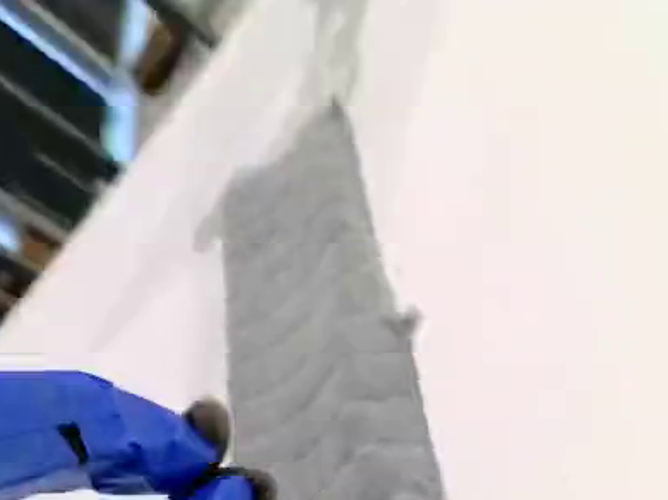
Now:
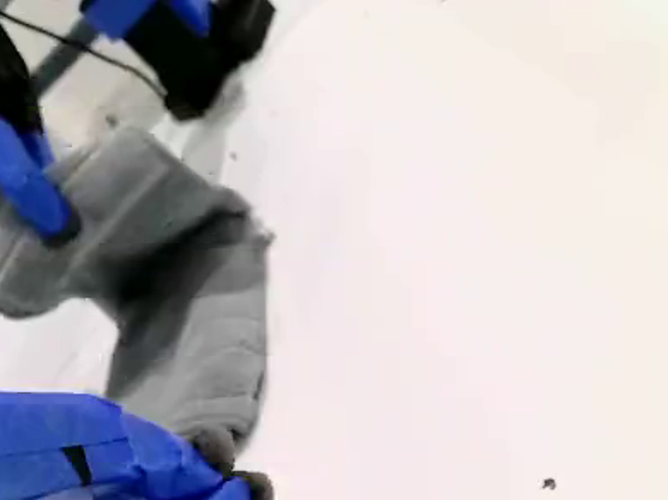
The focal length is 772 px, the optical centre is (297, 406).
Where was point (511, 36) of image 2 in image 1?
out of view
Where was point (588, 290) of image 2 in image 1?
out of view
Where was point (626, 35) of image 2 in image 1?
out of view
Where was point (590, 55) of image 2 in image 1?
out of view
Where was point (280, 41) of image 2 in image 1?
out of view
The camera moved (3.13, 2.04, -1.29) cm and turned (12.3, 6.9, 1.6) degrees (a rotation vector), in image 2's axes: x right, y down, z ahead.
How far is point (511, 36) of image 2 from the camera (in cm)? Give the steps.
Same point in image 1: out of view, so can't triangulate
Estimated depth ≈ 35.3 cm
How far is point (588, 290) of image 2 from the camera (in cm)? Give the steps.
Same point in image 1: out of view, so can't triangulate
Estimated depth ≈ 23.8 cm
